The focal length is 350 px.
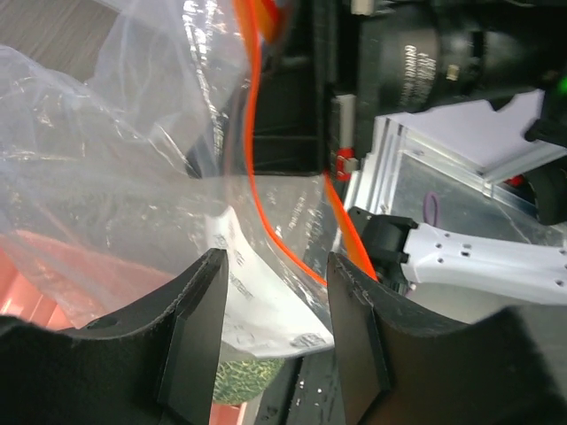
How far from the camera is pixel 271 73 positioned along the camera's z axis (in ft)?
0.544

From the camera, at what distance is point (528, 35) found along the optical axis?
168 millimetres

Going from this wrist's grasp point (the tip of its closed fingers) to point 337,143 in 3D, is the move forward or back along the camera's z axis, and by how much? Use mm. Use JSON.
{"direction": "forward", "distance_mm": 30}

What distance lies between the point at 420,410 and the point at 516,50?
0.602 ft

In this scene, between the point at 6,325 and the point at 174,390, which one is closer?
the point at 6,325

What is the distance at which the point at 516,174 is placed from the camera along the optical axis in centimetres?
68.2

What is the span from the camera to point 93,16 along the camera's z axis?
1.815 ft

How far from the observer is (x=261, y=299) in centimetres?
19.6

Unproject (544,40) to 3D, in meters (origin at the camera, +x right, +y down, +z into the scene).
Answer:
(0.128, -0.086, 0.169)

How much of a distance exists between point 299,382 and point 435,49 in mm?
458

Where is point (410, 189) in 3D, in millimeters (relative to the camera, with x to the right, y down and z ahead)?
(239, -46, 656)

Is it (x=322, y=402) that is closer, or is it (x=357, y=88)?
(x=357, y=88)

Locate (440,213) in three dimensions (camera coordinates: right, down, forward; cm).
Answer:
(29.9, -0.1, 66.3)

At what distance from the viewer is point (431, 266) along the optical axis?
0.400 metres

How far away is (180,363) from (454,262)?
0.377 m

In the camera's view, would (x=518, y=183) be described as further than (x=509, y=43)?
Yes

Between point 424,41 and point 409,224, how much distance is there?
0.301m

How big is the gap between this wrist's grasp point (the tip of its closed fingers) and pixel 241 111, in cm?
8.0

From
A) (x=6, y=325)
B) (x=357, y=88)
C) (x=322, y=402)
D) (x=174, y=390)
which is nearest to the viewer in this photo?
(x=6, y=325)

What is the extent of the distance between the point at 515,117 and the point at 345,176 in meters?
0.566

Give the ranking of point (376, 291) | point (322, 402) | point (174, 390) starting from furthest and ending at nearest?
point (322, 402), point (376, 291), point (174, 390)

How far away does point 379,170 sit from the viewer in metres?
0.646

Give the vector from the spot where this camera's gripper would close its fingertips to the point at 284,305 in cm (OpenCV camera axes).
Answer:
(0.4, 3.4, 5.2)

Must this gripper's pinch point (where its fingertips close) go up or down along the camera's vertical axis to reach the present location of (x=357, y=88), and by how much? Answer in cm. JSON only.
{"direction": "up", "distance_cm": 7.7}

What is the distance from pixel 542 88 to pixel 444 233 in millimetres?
251

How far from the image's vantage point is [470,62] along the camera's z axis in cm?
17.1

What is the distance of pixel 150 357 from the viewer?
0.061 metres
